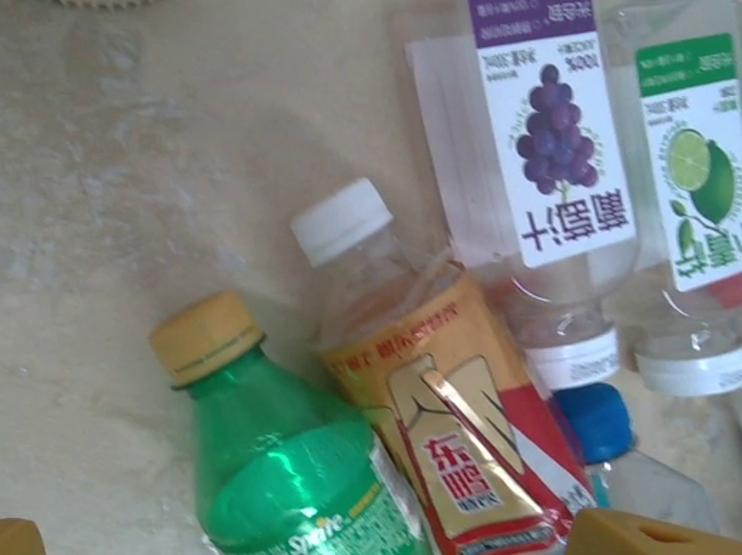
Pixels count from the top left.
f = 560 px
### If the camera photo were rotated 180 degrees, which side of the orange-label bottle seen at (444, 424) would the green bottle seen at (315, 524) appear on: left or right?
right

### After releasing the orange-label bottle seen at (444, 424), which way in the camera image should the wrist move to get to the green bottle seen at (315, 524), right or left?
left

